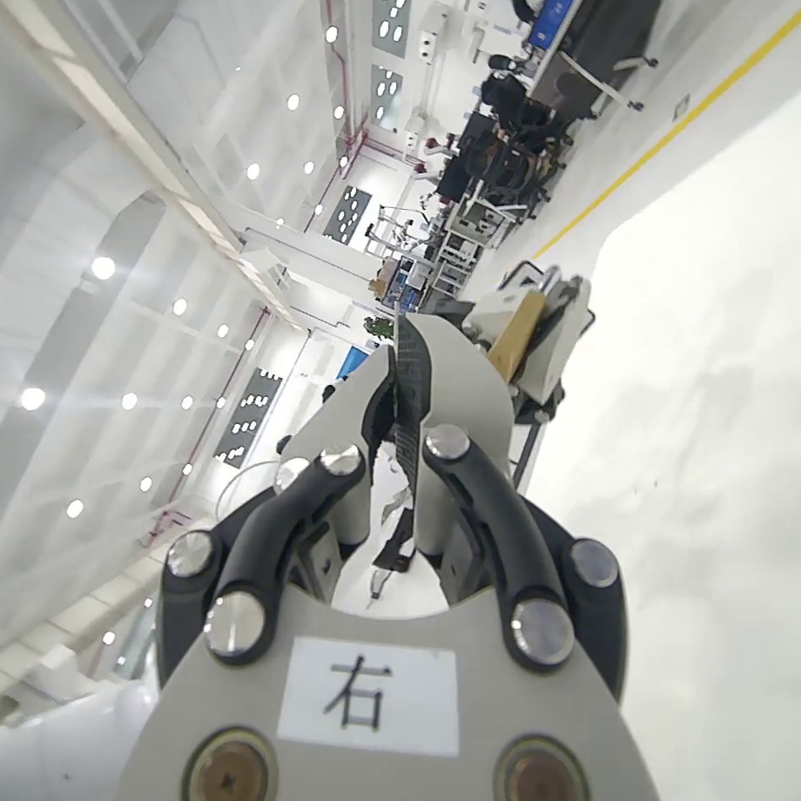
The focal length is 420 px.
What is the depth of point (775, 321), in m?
0.276
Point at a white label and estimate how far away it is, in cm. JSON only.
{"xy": [350, 694], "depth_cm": 5.0}
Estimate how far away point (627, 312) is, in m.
0.473
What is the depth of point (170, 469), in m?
6.283
